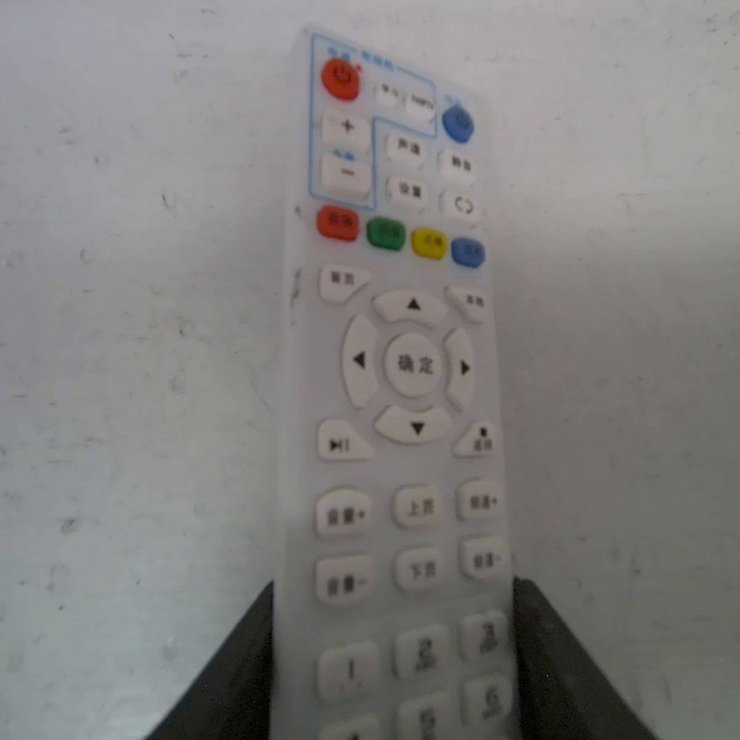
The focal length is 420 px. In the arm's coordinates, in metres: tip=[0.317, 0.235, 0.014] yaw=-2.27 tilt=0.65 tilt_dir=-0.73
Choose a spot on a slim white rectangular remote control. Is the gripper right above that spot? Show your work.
Slim white rectangular remote control: pixel (394, 645)
Going straight down, the gripper lands at: (398, 601)
Gap right in the image ≈ -0.001 m
Gap up in the image ≈ 0.000 m
Image right, in the arm's axes = (cos(yaw), sin(yaw)) = (cos(-2.27), sin(-2.27)) = (-0.644, -0.765)
Image up, in the arm's axes = (-sin(yaw), cos(yaw)) = (0.765, -0.644)
Move = gap right × image right + gap up × image up = -0.001 × (-0.644, -0.765) + 0.000 × (0.765, -0.644) = (0.001, 0.001) m
Goal = tip + move = (0.317, 0.235) + (0.001, 0.001) = (0.318, 0.236) m
Length of the move = √(0.001² + 0.001²) = 0.001 m
Lined up (within 0.02 m)? 0.001 < 0.02, so yes
